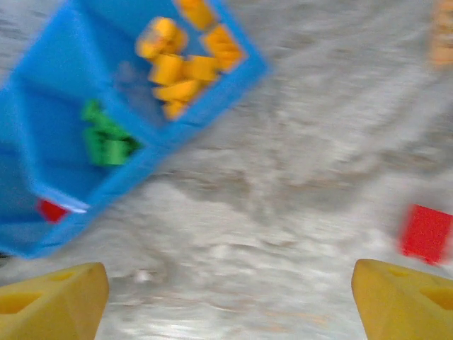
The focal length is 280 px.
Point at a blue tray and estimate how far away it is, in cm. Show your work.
Pixel: (71, 64)
Endpoints: (38, 39), (150, 173)
Apparent span = sqrt((150 - 38)**2 + (173 - 39)**2) = 175 px
Physical span ~ 24.8 cm
Distance from the camera = focal length * physical span / apparent span = 280 * 24.8 / 175 = 39.7 cm
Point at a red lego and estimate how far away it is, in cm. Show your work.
Pixel: (423, 240)
Endpoints: (419, 256), (435, 210)
Apparent span = sqrt((435 - 419)**2 + (256 - 210)**2) = 49 px
Physical span ~ 3.9 cm
Distance from the camera = focal length * physical span / apparent span = 280 * 3.9 / 49 = 22.3 cm
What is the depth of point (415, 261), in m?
0.243
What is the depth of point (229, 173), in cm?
34.2
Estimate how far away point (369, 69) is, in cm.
28.0
